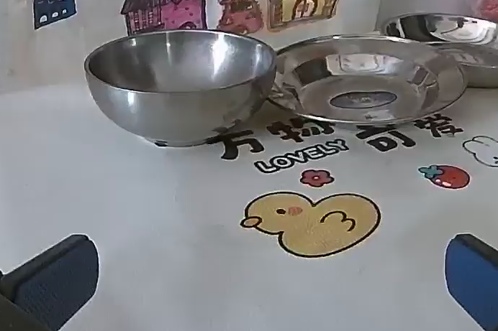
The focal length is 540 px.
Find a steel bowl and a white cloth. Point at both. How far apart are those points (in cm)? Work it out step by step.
Steel bowl: at (179, 100), depth ≈ 30.0 cm
White cloth: at (199, 298), depth ≈ 22.3 cm
Difference in the image plane ≈ 9.0 cm
Depth difference = 30.0 − 22.3 = 7.7 cm
Straight-line distance = √(difference in the image plane² + depth difference²) = √(9.0² + 7.7²) = 11.8 cm
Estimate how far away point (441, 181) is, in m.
0.310
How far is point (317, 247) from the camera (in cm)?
25.6
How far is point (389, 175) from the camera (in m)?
0.319
